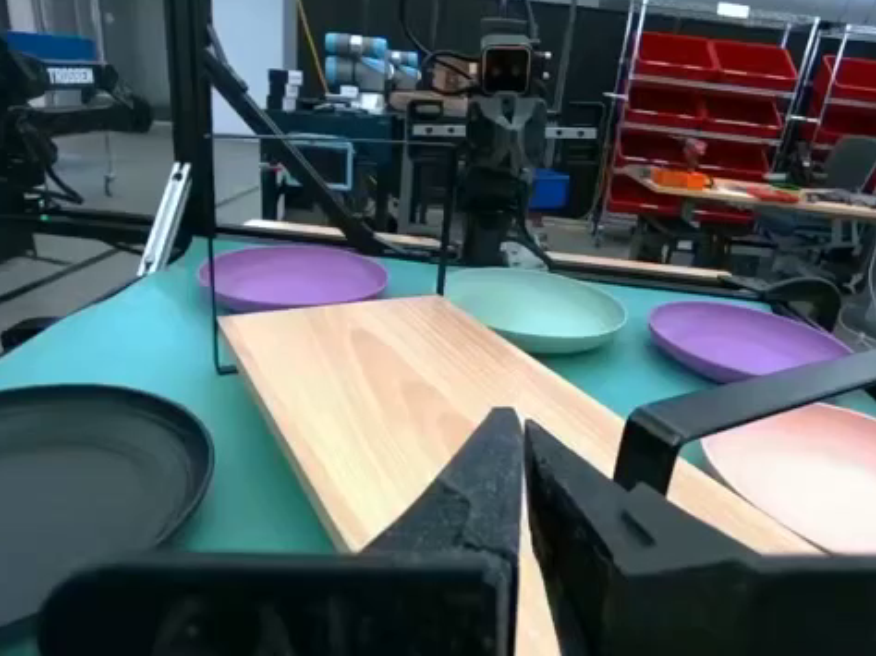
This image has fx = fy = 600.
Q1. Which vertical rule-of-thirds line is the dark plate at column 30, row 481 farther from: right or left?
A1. Right

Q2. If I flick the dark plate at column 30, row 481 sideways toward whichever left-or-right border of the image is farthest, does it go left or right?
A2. Right

